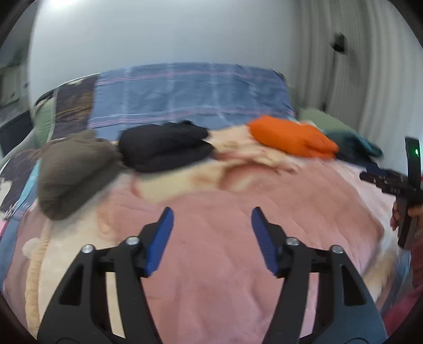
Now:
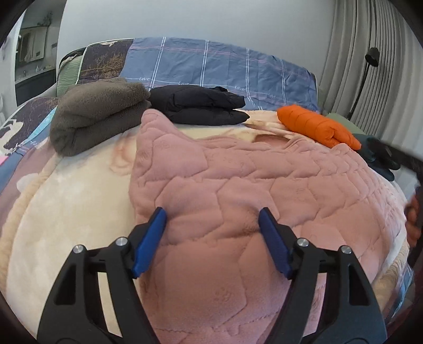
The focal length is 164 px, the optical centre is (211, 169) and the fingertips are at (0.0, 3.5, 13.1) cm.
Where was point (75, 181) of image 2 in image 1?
[73, 248]
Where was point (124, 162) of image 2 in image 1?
[107, 227]
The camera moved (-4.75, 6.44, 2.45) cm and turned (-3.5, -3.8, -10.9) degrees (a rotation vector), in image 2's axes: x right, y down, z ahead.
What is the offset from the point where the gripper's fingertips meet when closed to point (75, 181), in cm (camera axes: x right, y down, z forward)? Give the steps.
In image 1: (73, 248)
Lens distortion: too large to triangulate
Depth ~ 18.9 cm
Right of the camera ~ -21.2 cm
Down from the camera ~ 2.0 cm
Offset = (right, down, depth) - fingertips = (-21.2, 2.0, 18.9) - (0.0, 3.5, 13.1) = (-21.2, -1.5, 5.8) cm
Would closing now pinch that exact spot? no
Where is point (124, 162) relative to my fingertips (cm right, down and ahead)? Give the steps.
In image 1: (107, 227)
Lens distortion: too large to triangulate
Depth ~ 23.4 cm
Right of the camera ~ -13.9 cm
Down from the camera ~ -1.0 cm
Offset = (right, down, depth) - fingertips = (-13.9, -1.0, 23.4) - (0.0, 3.5, 13.1) = (-13.9, -4.5, 10.3) cm
Would closing now pinch that exact spot? no
